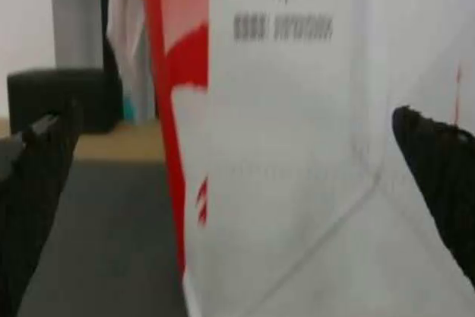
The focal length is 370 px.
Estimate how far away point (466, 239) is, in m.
0.093
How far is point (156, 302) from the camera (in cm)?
29.3
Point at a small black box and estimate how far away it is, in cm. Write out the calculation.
Pixel: (38, 93)
Endpoints: (8, 101), (121, 101)
Apparent span = 121 - 8 = 113 px
Physical span: about 22.4 cm
Distance = focal length * physical span / apparent span = 370 * 22.4 / 113 = 73.3 cm
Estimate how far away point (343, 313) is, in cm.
22.7
